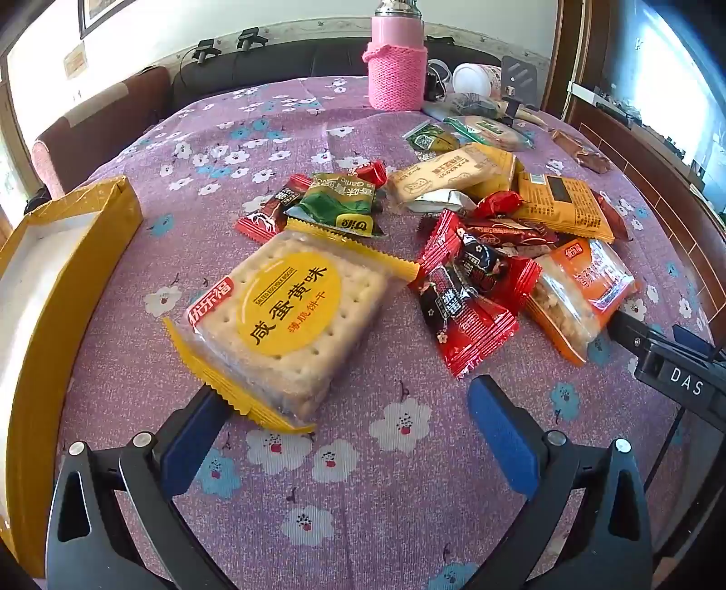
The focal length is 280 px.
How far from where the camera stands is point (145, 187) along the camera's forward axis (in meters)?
0.224

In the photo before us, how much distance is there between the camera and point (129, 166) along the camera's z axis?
0.234m

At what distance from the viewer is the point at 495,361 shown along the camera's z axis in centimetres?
11.8

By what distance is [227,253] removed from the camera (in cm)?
16.0

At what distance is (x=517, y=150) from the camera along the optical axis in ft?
0.841

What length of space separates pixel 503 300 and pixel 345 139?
8.27 inches

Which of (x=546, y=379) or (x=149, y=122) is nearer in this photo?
(x=546, y=379)

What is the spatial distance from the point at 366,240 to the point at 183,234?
13.1 cm

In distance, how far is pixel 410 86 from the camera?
27.8 centimetres

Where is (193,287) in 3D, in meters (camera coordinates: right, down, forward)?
(-0.090, -0.006, 0.144)

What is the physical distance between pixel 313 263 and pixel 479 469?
0.117 metres

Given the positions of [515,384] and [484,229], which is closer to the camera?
[515,384]

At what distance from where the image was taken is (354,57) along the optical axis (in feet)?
3.181

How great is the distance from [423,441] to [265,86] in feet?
2.130

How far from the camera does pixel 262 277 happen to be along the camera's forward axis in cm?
12.3

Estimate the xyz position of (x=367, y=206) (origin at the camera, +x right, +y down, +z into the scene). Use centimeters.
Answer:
(1.0, -4.8, 14.1)

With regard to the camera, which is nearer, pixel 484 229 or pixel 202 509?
pixel 202 509
